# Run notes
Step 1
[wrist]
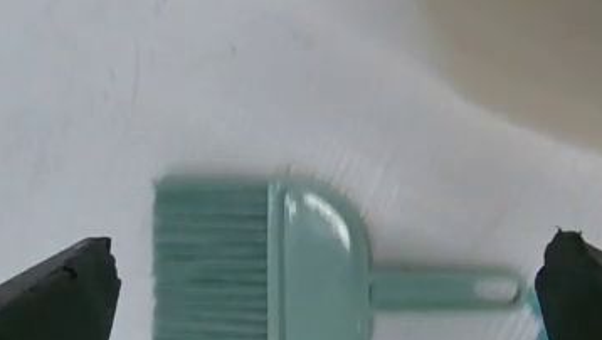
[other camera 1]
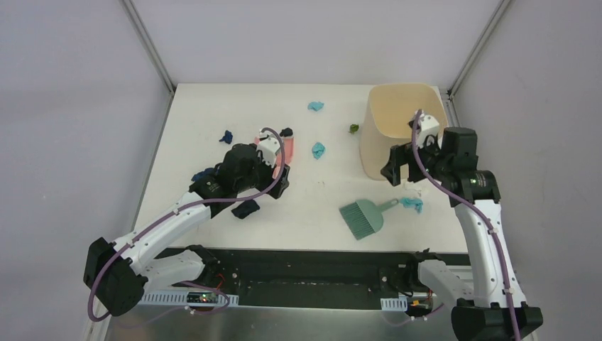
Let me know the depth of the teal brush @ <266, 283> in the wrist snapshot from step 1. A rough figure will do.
Maybe 39cm.

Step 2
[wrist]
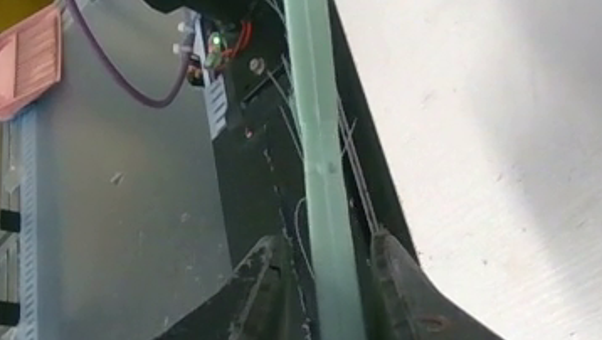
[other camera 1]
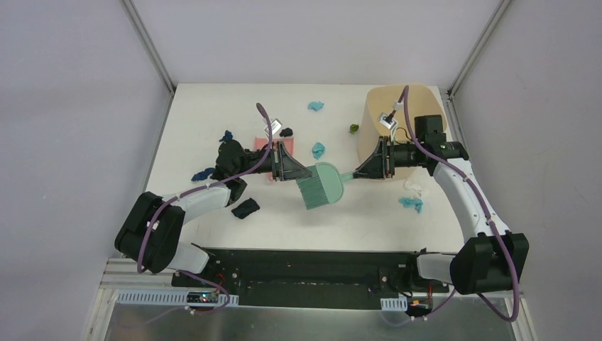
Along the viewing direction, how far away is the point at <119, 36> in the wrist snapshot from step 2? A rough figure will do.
Somewhere near 83cm.

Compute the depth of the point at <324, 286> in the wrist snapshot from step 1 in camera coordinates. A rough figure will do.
Around 38cm.

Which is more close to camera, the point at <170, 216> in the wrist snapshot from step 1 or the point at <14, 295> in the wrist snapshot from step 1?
The point at <14, 295> in the wrist snapshot from step 1, by the look of it.

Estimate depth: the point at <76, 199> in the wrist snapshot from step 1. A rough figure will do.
It's about 41cm away.

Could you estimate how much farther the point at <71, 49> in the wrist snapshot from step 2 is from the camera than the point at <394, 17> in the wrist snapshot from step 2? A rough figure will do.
Looks like 42cm.

